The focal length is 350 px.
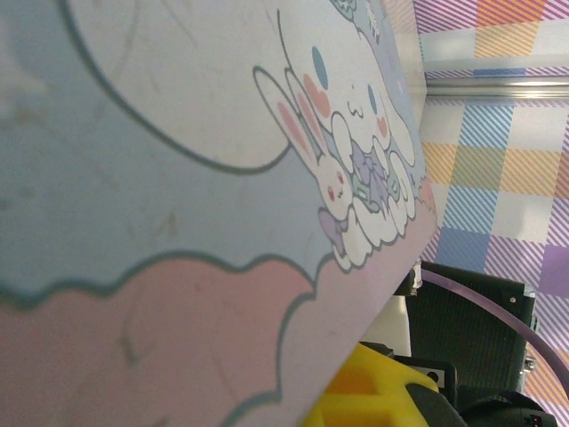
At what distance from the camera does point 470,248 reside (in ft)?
2.241

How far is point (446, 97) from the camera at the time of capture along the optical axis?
760 mm

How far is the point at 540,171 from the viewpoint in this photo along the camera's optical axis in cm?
65.7

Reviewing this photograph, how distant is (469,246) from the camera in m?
0.684

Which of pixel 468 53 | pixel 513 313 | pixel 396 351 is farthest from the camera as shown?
pixel 468 53

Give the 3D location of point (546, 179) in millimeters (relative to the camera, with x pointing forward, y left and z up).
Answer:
(650, -503, 67)

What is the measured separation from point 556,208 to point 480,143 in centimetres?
18.3

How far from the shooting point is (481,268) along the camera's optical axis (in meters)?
0.668

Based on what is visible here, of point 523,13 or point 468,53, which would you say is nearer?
point 523,13

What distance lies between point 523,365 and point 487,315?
71 mm

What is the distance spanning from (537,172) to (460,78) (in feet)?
0.795

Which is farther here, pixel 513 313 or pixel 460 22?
pixel 460 22

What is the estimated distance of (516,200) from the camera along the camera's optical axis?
665 millimetres

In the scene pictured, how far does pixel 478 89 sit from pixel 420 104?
5.52 inches

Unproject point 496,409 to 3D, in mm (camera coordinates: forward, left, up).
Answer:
(224, -141, -127)

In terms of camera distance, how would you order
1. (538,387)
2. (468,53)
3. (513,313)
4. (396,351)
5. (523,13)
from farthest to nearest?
1. (468,53)
2. (538,387)
3. (523,13)
4. (513,313)
5. (396,351)

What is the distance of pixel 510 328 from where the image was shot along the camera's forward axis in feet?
1.466

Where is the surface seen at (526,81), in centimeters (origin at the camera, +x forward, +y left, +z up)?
(67.1, -48.1, 25.9)

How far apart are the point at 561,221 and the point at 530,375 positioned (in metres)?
0.278

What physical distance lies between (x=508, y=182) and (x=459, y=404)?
23.35 inches

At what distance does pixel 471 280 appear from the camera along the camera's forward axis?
47.7 cm

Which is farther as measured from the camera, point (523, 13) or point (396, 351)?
point (523, 13)

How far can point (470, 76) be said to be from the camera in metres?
0.712
